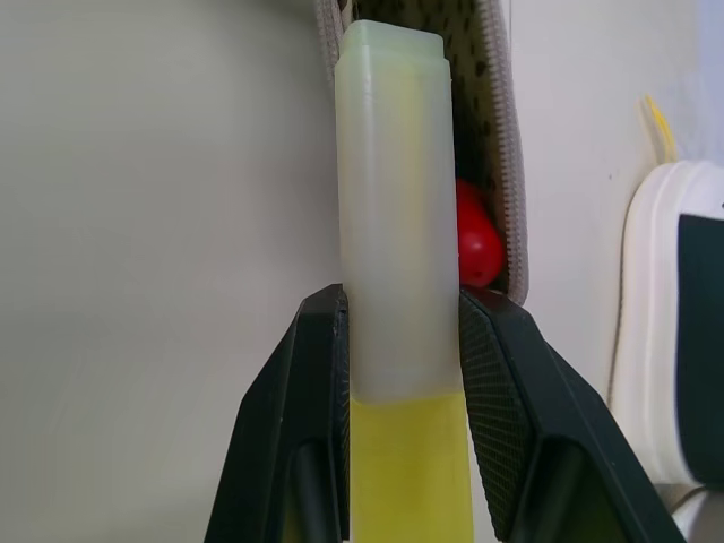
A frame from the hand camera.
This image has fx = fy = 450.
Identify whichever of the spot at [343, 485] and the spot at [672, 419] lies farther from the camera.
The spot at [672, 419].

Identify whichever of the spot at [508, 384] and the spot at [352, 233] lies farther from the camera.
The spot at [352, 233].

Identify whichever of the spot at [625, 402] and the spot at [462, 343] lies farther from the camera.
The spot at [625, 402].

